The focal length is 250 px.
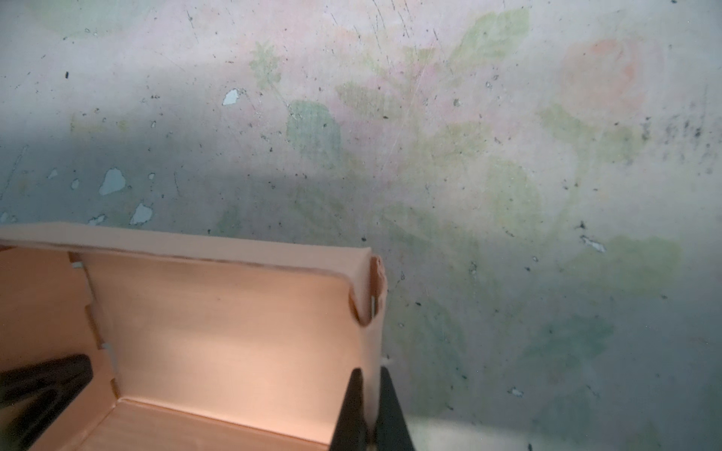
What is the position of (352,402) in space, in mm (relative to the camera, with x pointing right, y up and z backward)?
(-4, -46, -76)

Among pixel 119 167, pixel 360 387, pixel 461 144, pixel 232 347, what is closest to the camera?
pixel 360 387

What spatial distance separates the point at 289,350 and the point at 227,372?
3.8cm

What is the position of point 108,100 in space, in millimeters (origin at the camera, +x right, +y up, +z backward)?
(-191, 94, -188)

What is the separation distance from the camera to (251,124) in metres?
0.167

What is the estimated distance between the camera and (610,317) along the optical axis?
12.3 centimetres

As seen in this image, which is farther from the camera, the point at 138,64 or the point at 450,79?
the point at 138,64

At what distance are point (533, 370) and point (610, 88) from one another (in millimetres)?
146

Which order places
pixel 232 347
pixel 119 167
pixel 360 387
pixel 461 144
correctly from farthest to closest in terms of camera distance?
1. pixel 119 167
2. pixel 461 144
3. pixel 232 347
4. pixel 360 387

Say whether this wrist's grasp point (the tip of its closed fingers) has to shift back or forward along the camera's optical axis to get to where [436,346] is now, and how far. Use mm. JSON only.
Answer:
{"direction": "forward", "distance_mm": 38}

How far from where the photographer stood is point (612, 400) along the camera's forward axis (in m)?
0.118

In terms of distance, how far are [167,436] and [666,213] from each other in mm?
275

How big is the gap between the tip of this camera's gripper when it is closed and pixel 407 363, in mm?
46

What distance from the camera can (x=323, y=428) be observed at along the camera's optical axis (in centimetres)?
12.4

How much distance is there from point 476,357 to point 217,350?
0.129 meters

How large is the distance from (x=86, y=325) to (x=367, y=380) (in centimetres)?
14.6

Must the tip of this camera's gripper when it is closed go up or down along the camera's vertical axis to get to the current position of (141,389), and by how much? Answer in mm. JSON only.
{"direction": "down", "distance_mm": 29}

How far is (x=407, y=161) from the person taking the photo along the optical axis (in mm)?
148

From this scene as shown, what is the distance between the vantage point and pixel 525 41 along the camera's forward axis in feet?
0.486

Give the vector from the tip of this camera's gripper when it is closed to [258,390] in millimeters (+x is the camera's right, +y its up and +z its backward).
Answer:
(-53, -21, -32)

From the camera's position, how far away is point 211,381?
130 millimetres

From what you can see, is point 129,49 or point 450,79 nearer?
point 450,79

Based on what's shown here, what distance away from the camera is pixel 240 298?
0.115 meters

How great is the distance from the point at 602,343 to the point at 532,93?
12.7 cm

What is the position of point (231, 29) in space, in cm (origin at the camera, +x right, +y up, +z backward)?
(-9.7, 13.7, -18.1)

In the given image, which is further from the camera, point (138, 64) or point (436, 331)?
point (138, 64)

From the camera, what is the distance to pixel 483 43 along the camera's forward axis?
152 mm
